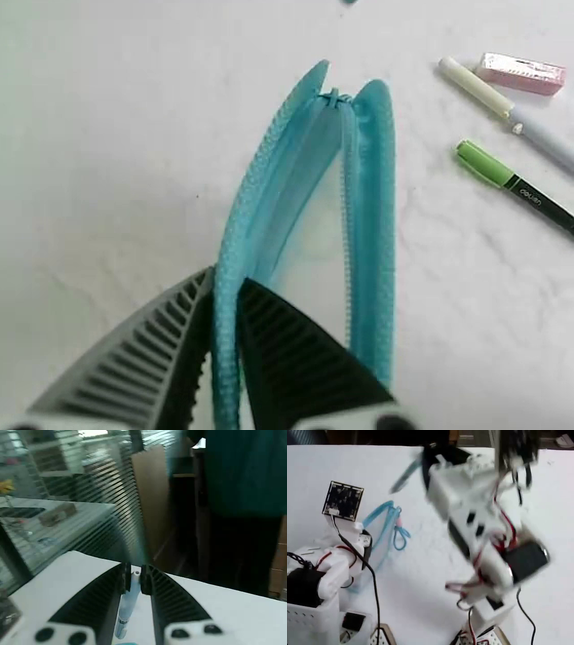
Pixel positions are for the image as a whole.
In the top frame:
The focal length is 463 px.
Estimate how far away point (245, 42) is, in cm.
39.4
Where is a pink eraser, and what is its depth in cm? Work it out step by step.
Pixel: (521, 73)
Opposite edges: (517, 89), (523, 58)
Size in the image = √((523 − 517)² + (89 − 58)²) = 32 px
Physical size ≈ 2.4 cm
Distance from the camera = focal length × physical size / size in the image = 463 × 2.4 / 32 = 34.7 cm
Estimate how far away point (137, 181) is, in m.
0.353
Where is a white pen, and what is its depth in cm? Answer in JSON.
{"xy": [492, 102], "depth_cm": 35.2}
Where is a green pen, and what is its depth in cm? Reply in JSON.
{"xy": [492, 172], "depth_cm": 32.6}
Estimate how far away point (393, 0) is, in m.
0.398
